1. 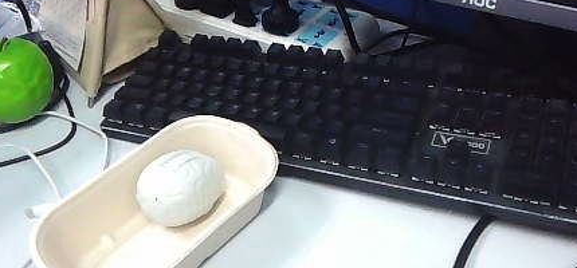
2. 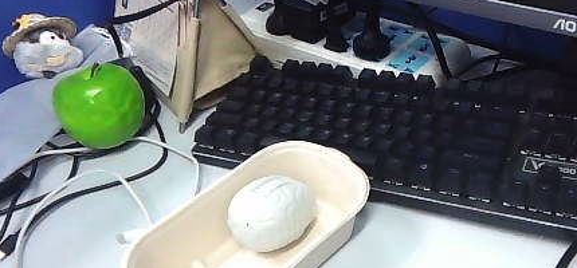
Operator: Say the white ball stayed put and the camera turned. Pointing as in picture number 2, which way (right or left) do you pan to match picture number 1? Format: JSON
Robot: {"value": "right"}
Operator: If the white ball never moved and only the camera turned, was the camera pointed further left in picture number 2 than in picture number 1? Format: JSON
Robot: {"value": "yes"}
